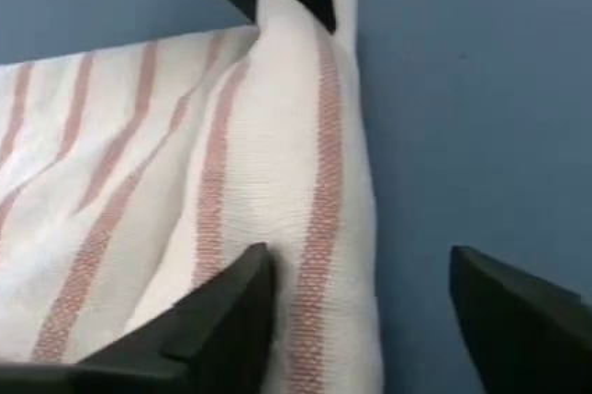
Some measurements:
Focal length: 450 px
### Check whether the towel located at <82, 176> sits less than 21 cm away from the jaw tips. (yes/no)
yes

